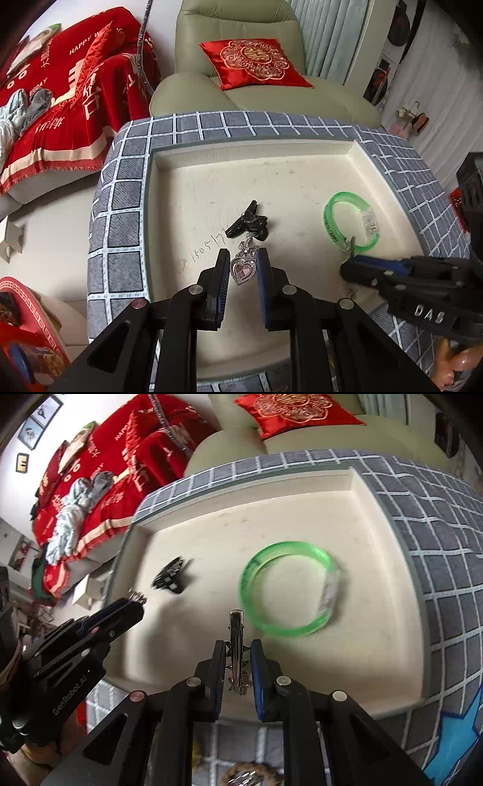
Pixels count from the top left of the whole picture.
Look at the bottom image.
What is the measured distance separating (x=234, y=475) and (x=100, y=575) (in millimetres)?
1648

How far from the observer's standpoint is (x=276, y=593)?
141 mm

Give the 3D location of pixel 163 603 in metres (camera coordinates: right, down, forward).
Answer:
(-0.075, 0.003, 0.181)

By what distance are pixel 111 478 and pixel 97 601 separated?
0.982 m

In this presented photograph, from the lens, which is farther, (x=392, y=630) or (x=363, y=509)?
(x=363, y=509)

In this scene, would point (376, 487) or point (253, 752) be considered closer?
point (253, 752)

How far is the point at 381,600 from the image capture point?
0.110m

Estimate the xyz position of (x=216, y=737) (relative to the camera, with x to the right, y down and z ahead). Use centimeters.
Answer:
(-1.6, 11.1, 12.0)

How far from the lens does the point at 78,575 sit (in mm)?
1131

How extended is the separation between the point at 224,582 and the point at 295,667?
92 mm

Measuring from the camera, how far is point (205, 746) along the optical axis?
0.389 feet

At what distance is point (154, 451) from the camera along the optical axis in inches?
18.68

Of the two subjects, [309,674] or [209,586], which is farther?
[209,586]

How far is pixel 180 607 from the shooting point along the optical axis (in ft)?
0.560

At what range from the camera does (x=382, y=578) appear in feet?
0.373

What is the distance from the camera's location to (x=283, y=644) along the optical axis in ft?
0.416

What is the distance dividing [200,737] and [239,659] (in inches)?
3.36
